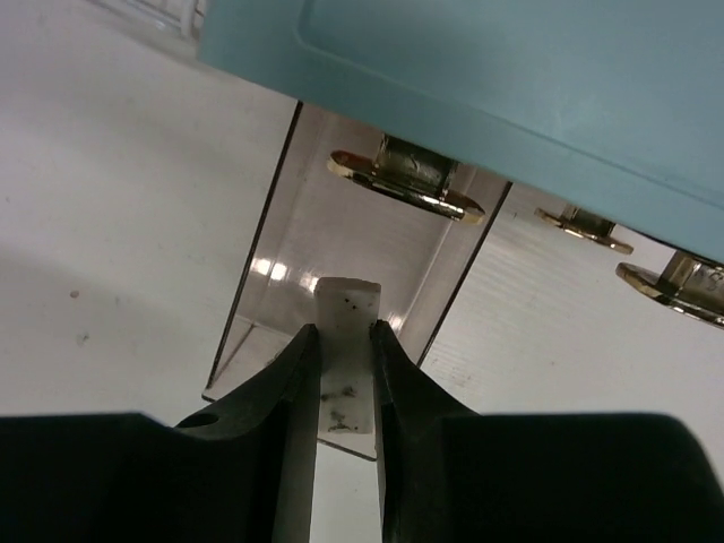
Question: Is the gold knob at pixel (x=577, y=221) horizontally offset to the right of the gripper? Return a boolean.
Answer: true

Question: Where is the dirty white eraser relative to the gold knob in the image, left or right?
Answer: left

